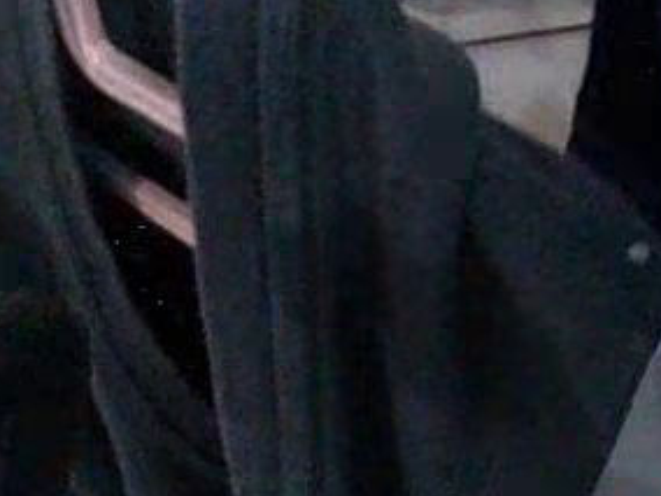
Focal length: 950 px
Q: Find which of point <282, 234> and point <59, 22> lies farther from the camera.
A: point <59, 22>
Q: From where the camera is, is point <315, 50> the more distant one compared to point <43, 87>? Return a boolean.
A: false
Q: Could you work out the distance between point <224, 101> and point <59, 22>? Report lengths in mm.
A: 62 mm
